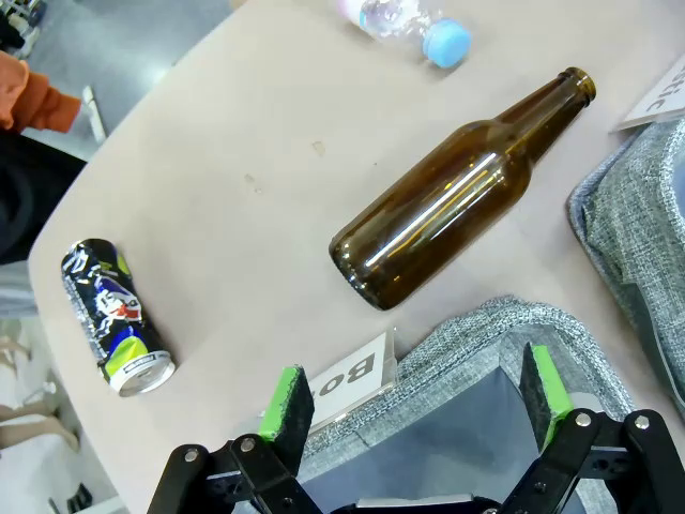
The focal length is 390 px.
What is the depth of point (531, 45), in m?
0.234
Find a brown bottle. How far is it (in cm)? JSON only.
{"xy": [465, 184], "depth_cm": 19.1}
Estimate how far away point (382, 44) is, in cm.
26.7
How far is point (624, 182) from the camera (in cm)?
15.0
